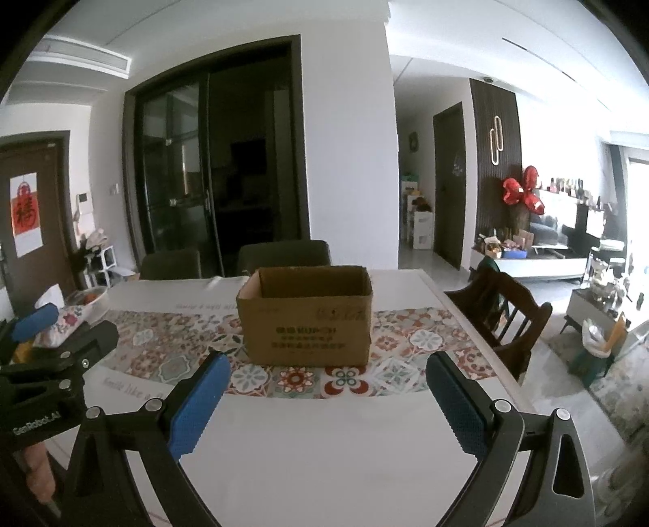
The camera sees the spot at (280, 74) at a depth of 1.349 meters.
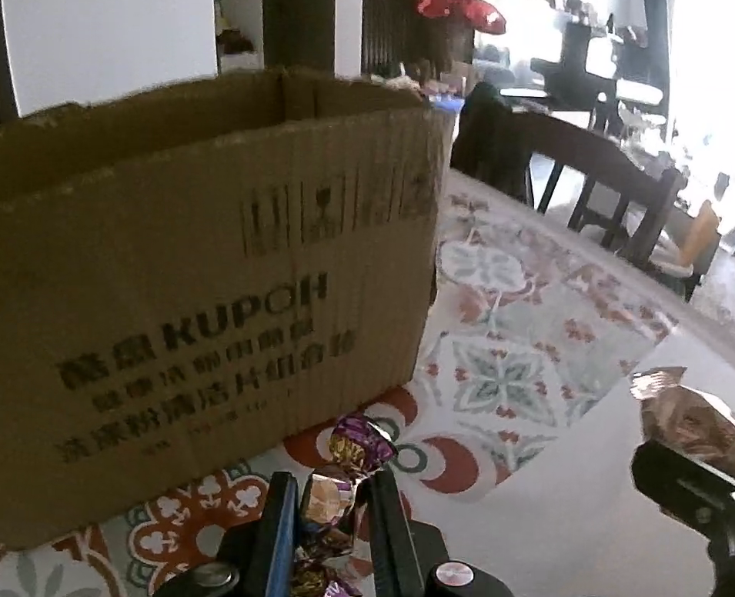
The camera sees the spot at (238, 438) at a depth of 0.197 meters.
